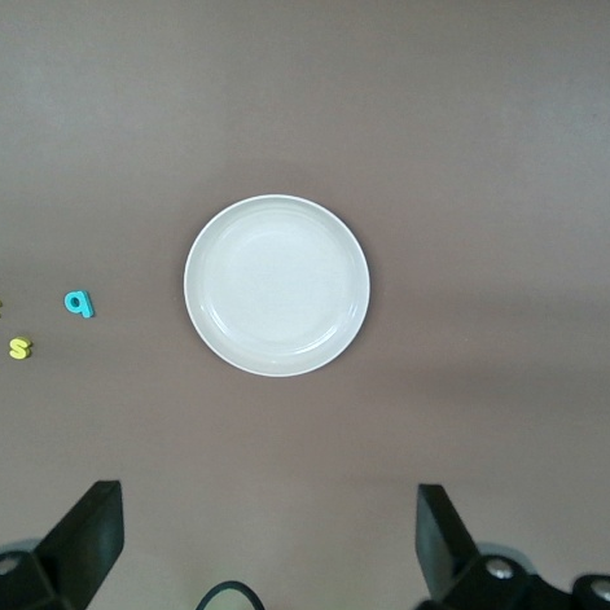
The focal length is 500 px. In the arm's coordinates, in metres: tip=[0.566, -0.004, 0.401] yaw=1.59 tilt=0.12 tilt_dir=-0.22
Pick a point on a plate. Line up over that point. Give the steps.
Plate: at (276, 279)
Going straight down, the gripper lands at: (304, 282)
Error right in the image ≈ -0.031 m
Error up in the image ≈ 0.004 m
Image right, in the arm's axes = (cos(yaw), sin(yaw)) = (cos(1.59), sin(1.59)) = (-0.019, 1.000)
Image up, in the arm's axes = (-sin(yaw), cos(yaw)) = (-1.000, -0.019)
Move = error right × image right + error up × image up = -0.031 × (-0.019, 1.000) + 0.004 × (-1.000, -0.019) = (-0.003, -0.031) m
New position = tip + move = (0.566, -0.004) + (-0.003, -0.031) = (0.563, -0.035) m
Length of the move = √((-0.003)² + (-0.031)²) = 0.031 m
Lined up already (within 0.02 m)? 0.031 ≥ 0.02, so no
